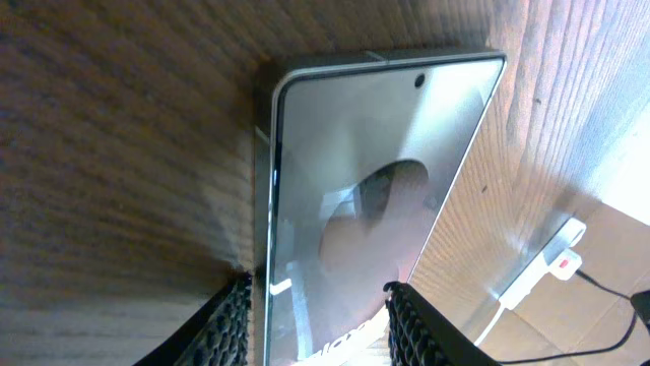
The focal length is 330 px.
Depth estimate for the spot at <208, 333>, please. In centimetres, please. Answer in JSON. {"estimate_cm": 6.7}
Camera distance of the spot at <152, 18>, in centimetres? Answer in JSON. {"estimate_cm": 4.8}
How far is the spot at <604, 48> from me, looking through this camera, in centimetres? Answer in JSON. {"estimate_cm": 18.4}
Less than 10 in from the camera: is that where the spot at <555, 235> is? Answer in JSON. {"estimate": false}
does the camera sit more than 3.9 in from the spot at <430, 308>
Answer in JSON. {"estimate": false}
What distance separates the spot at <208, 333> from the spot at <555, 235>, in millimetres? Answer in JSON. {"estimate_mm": 709}
